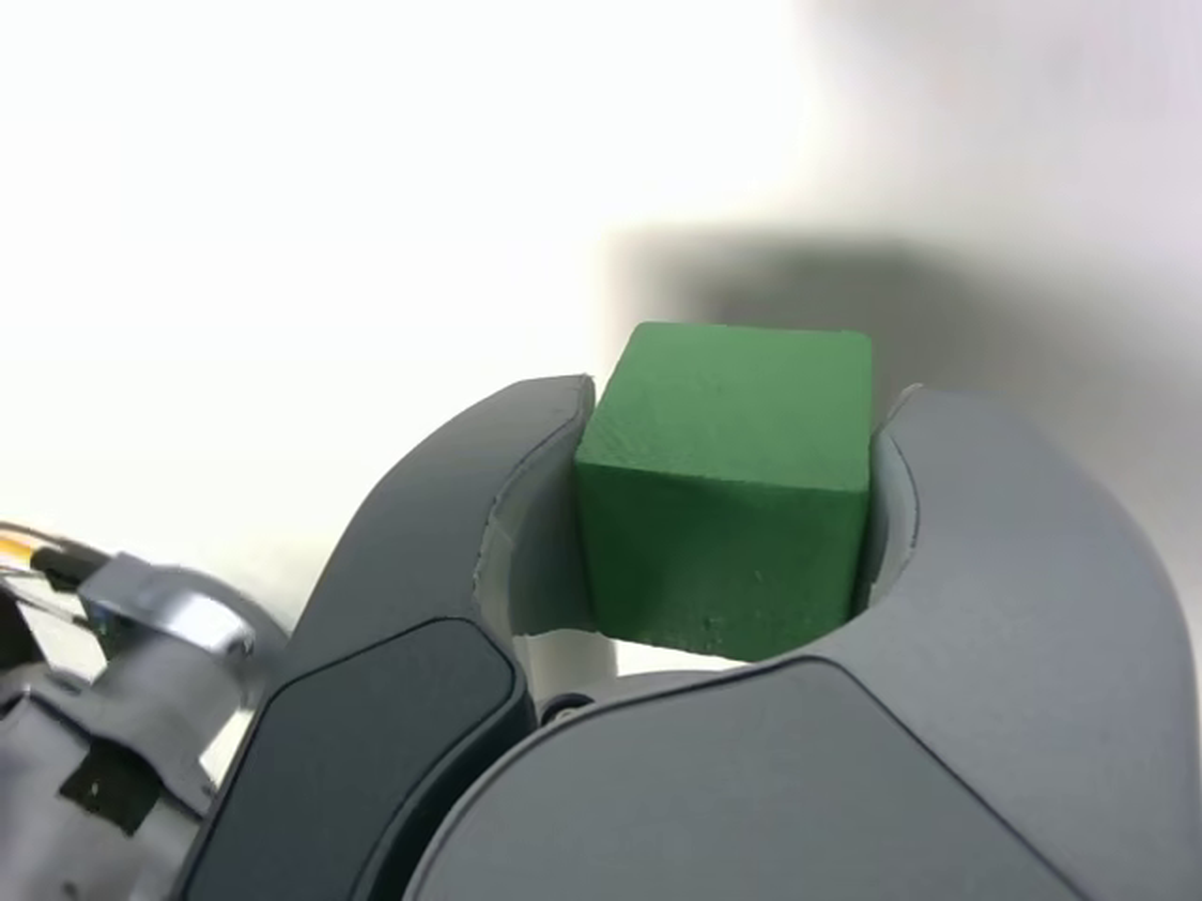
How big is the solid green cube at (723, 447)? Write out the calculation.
Physical size ≈ 5.2 cm
Edges: (711, 653), (730, 327)
Size in pixels = √((730 - 711)² + (653 - 327)²) = 327 px
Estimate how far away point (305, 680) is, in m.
0.07
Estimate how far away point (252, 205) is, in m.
0.23
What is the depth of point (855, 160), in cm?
17.2
